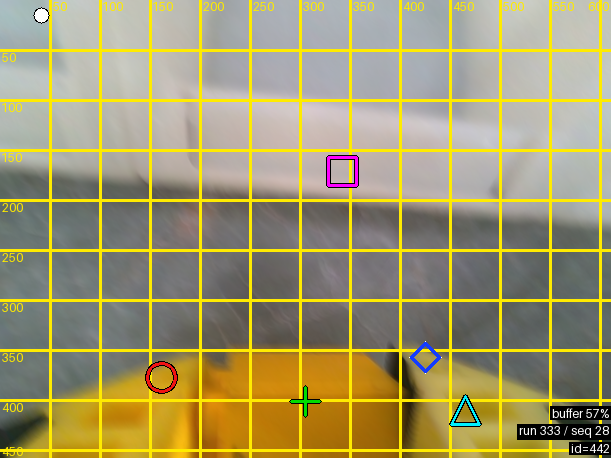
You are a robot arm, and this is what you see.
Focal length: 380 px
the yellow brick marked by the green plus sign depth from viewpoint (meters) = 0.077
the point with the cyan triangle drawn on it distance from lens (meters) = 0.071
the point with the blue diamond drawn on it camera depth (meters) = 0.085
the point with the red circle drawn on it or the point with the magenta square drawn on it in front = point with the red circle drawn on it
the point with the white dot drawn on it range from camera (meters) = 0.134
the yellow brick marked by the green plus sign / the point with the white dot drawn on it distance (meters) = 0.157
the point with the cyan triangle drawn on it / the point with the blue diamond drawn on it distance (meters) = 0.015
